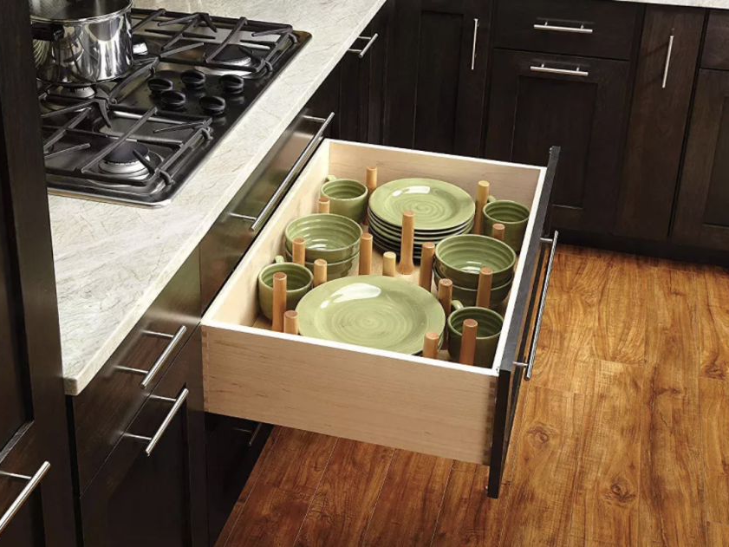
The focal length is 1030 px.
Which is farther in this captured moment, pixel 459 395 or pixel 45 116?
pixel 45 116

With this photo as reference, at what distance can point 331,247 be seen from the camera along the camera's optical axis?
2046 millimetres

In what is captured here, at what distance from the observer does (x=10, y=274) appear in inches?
39.5

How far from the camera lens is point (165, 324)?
1.53 meters

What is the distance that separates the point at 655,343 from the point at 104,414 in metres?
1.89

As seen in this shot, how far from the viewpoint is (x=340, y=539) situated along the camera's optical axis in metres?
2.21

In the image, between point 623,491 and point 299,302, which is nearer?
point 299,302

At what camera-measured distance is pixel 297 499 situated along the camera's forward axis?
2314mm

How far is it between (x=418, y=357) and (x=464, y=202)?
685 mm

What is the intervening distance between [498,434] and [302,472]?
960 mm

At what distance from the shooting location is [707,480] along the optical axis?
7.85ft

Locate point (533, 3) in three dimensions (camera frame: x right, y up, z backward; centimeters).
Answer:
(49, 79, -300)

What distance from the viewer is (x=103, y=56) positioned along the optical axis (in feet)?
6.59

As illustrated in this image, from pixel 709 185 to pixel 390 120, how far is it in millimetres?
991

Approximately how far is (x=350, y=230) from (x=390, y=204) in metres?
0.15

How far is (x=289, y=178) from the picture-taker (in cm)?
209

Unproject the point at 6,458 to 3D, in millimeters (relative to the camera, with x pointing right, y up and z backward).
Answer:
(-370, -191, -1058)

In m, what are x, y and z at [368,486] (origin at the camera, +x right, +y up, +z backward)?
(0.01, -0.49, -2.36)

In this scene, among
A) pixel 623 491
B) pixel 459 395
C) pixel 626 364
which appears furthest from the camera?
pixel 626 364

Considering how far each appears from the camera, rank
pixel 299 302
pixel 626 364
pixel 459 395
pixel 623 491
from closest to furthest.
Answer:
1. pixel 459 395
2. pixel 299 302
3. pixel 623 491
4. pixel 626 364

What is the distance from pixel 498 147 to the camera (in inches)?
127

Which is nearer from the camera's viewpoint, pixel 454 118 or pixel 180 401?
pixel 180 401

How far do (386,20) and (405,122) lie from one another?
41 centimetres
